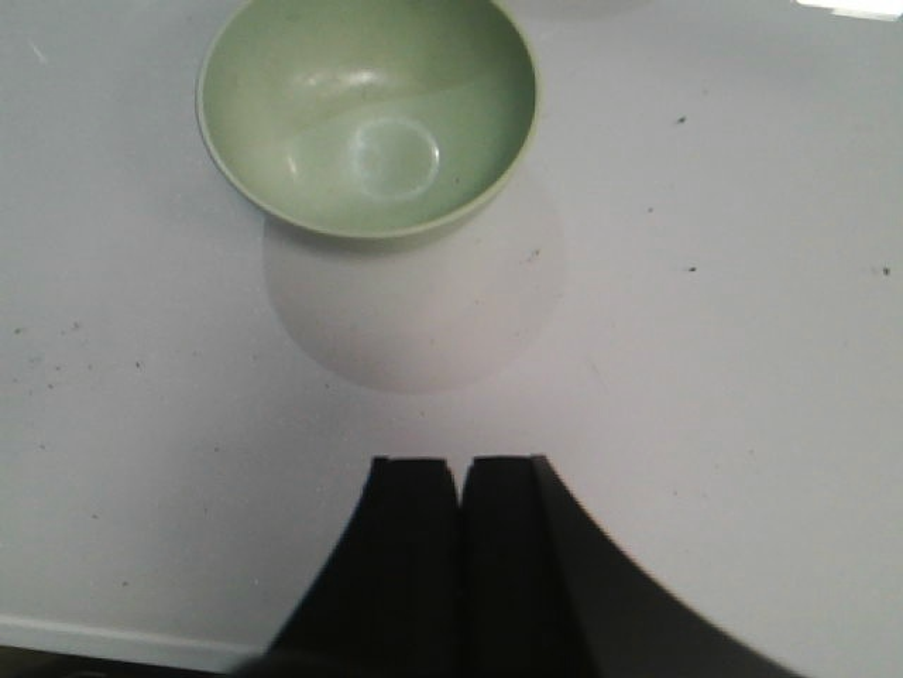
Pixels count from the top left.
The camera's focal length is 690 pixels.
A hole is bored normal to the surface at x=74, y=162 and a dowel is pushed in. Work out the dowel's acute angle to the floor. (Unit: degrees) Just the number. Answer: 90
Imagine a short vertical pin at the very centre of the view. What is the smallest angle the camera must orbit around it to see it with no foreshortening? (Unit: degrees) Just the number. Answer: 71
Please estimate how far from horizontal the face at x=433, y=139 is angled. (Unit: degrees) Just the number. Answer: 7
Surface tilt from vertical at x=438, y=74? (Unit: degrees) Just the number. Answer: 29
